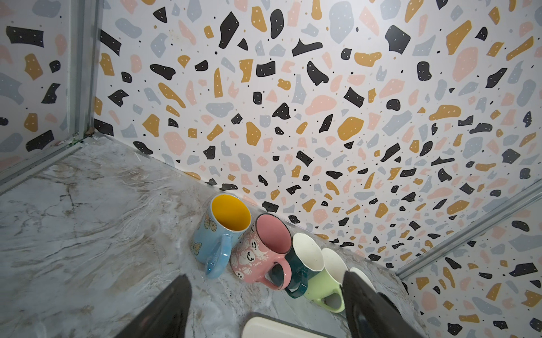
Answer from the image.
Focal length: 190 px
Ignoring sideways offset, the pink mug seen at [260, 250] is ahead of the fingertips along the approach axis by 19 cm.
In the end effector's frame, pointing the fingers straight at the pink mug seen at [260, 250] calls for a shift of 1 cm to the left and 18 cm down.
